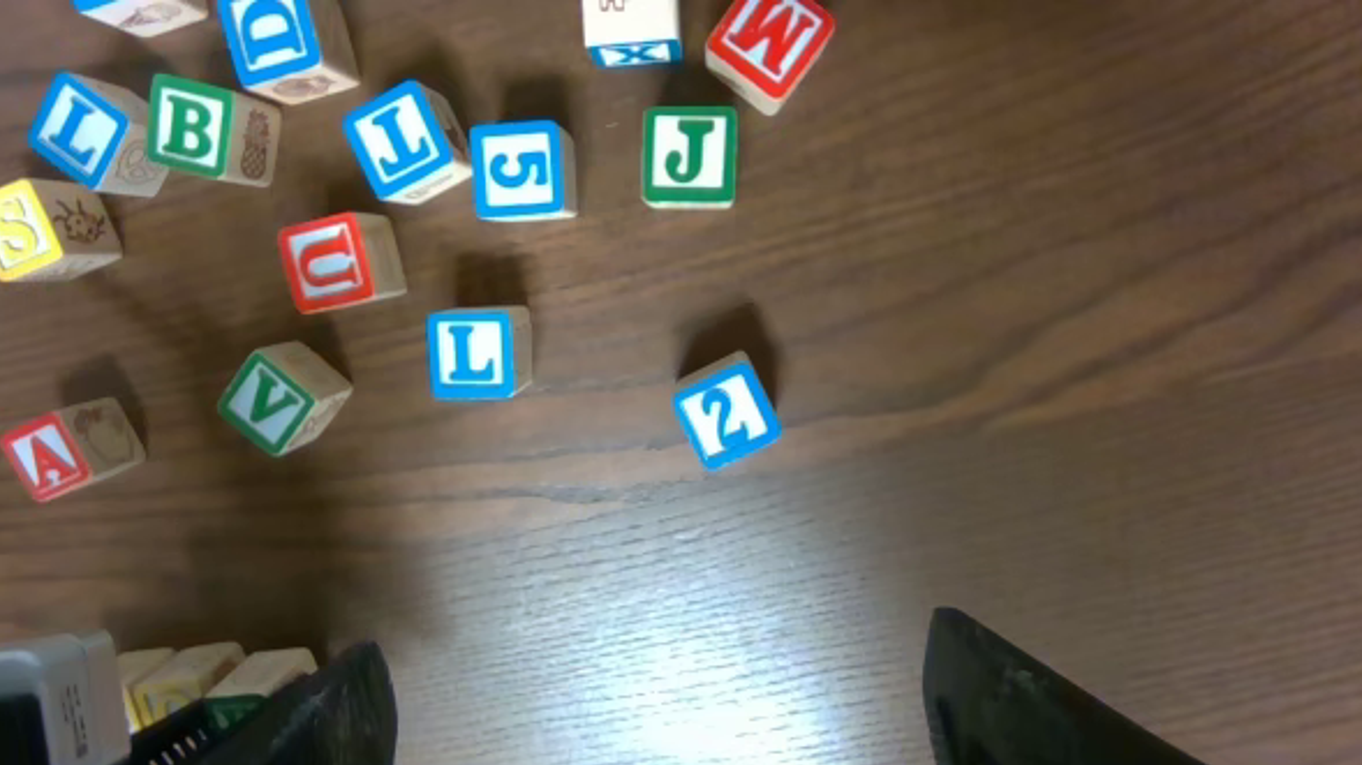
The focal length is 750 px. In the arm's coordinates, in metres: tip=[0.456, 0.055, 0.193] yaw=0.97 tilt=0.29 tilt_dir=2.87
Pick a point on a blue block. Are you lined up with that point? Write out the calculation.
Blue block: at (722, 405)
Going straight down, the gripper lands at: (685, 439)
Error right in the image ≈ 0.013 m
Error up in the image ≈ 0.013 m
Image right, in the arm's axes = (cos(yaw), sin(yaw)) = (cos(0.97), sin(0.97)) = (0.565, 0.825)
Image up, in the arm's axes = (-sin(yaw), cos(yaw)) = (-0.825, 0.565)
Move = error right × image right + error up × image up = 0.013 × (0.565, 0.825) + 0.013 × (-0.825, 0.565) = (-0.003, 0.018) m
Target = tip + move = (0.456, 0.055) + (-0.003, 0.018) = (0.453, 0.073) m
Length of the move = √((-0.003)² + 0.018²) = 0.018 m
Lined up (within 0.02 m)? 0.018 < 0.02, so yes
